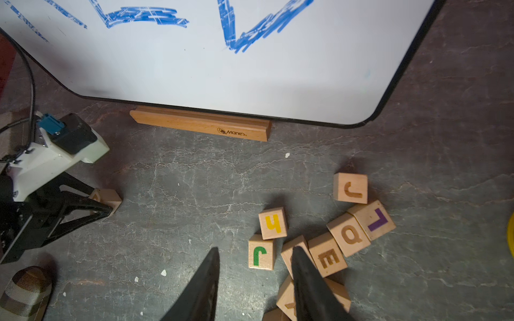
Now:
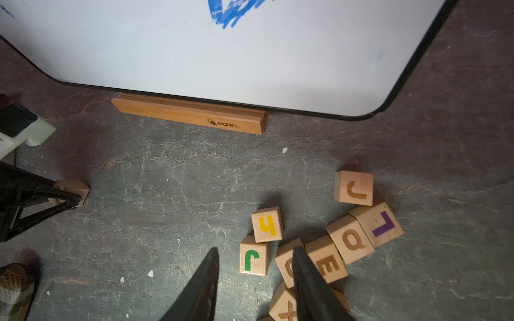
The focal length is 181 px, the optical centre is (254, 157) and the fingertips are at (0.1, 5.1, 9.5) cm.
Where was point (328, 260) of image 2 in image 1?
[329, 253]
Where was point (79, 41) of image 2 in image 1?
[105, 62]
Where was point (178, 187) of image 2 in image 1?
[189, 190]
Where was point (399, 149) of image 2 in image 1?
[390, 152]
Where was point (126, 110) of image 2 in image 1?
[142, 121]
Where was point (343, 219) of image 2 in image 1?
[341, 217]
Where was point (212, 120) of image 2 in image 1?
[222, 129]
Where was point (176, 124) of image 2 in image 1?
[186, 133]
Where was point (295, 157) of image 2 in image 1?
[297, 161]
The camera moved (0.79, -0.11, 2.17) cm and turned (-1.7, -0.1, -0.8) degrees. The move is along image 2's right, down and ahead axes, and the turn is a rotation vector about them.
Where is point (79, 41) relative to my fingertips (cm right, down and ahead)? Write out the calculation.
In image 1: (105, 62)
Lens distortion: small
Corrected for the turn = (105, 62) rotated by (1.7, 0.1, 0.8) degrees = (104, 53)
Disparity in x = 104 - 79 = 25 px
Pixels from centre = 104 - 254 = -150 px
Depth = (focal length · move right - pixels from centre · move ahead) / disparity = (181 · 0.79 - (-150) · 2.17) / 25 = (142.99 - (-325.5)) / 25 = 468.49 / 25 = 18.7 cm
Right of the camera ≈ -18.2 cm
Down from the camera ≈ -11.1 cm
From the fingertips = (right, down, depth) - fingertips = (-18.2, -11.1, 18.7) - (0.1, 5.1, 9.5) = (-18.3, -16.2, 9.2) cm
Would the fingertips close on that exact spot? no
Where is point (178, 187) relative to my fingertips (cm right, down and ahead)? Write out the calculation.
In image 1: (189, 190)
Lens distortion: small
Corrected for the turn = (189, 190) rotated by (1.7, 0.1, 0.8) degrees = (189, 184)
Disparity in x = 189 - 178 = 11 px
Pixels from centre = 189 - 254 = -65 px
Depth = (focal length · move right - pixels from centre · move ahead) / disparity = (181 · 0.79 - (-65) · 2.17) / 11 = (142.99 - (-141.05)) / 11 = 284.04 / 11 = 25.8 cm
Right of the camera ≈ -10.8 cm
Down from the camera ≈ 4.0 cm
From the fingertips = (right, down, depth) - fingertips = (-10.8, 4.0, 25.8) - (0.1, 5.1, 9.5) = (-10.9, -1.1, 16.3) cm
Would the fingertips close on that exact spot? no
